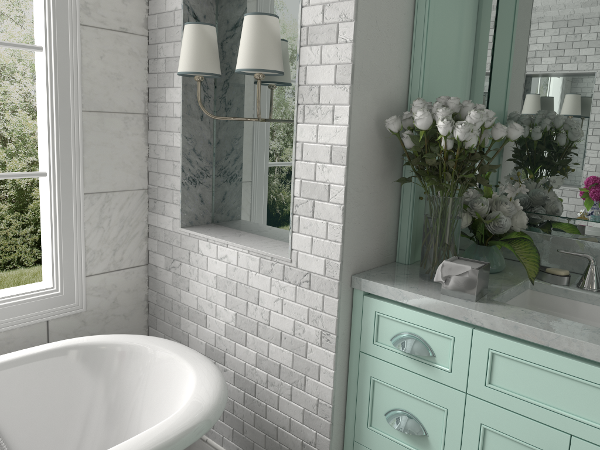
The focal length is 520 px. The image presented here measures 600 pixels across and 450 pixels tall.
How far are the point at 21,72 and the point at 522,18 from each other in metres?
6.57

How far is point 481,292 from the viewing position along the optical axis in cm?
167

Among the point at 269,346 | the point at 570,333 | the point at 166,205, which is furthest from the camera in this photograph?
the point at 166,205

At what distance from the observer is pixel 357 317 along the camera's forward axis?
1868 mm

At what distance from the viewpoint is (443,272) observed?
5.46ft

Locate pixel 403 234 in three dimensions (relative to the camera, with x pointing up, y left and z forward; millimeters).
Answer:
(-121, -405, 2033)

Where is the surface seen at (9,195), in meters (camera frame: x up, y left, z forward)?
(0.09, 3.84, 6.85)

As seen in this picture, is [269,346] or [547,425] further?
[269,346]

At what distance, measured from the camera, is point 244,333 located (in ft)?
7.13

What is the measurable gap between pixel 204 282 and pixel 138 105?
35.5 inches

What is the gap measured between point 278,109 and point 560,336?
1345mm

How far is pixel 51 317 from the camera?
2.30 m

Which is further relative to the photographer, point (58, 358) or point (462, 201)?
point (58, 358)

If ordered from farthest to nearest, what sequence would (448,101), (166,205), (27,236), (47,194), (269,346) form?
(27,236) > (166,205) > (47,194) > (269,346) > (448,101)

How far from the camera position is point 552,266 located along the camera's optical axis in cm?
207

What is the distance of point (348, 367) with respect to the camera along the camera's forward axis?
191cm

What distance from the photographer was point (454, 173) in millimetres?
1707

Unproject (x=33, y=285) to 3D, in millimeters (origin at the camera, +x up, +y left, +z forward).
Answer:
(-363, 1182, 2304)

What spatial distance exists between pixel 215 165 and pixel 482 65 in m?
1.28

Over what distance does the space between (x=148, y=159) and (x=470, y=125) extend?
158 cm

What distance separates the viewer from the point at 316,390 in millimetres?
1926

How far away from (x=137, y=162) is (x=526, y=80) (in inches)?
69.9

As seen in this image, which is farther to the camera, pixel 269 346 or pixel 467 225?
pixel 269 346
